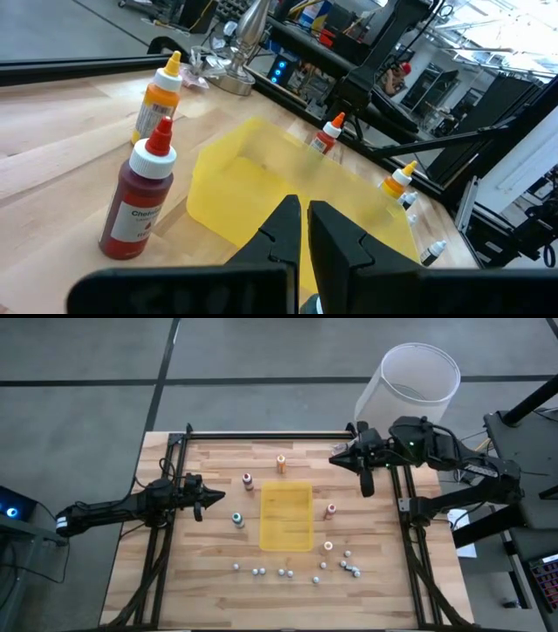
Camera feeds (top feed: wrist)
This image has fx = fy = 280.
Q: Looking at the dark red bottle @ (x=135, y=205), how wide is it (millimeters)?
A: 33
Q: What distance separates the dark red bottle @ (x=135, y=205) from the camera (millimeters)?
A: 196
